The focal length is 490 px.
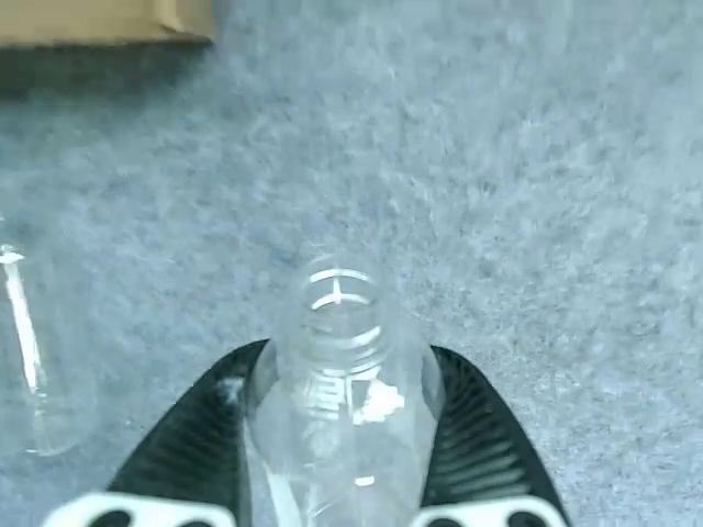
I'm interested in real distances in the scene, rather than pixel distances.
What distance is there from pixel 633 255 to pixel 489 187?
0.067 meters

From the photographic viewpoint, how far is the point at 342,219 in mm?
197

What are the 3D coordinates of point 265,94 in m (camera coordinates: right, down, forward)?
(-0.035, -0.061, 0.178)

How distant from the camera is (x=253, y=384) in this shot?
0.110 m

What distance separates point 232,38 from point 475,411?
0.146m

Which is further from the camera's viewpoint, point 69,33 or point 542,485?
point 69,33

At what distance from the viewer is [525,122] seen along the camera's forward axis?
18.1 cm

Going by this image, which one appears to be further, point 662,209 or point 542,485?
point 662,209

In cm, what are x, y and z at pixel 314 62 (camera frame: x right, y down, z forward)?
(-1.7, -7.1, 17.3)

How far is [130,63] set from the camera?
0.574ft

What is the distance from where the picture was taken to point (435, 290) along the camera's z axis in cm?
20.9

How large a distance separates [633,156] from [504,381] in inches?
4.29

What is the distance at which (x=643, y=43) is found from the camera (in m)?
0.169

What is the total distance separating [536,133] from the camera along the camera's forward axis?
7.19 inches

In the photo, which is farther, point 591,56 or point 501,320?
point 501,320

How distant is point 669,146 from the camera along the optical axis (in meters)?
0.184

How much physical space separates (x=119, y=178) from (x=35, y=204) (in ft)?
0.121

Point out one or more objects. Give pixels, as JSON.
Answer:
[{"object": "uncapped clear bottle", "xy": [335, 295]}]
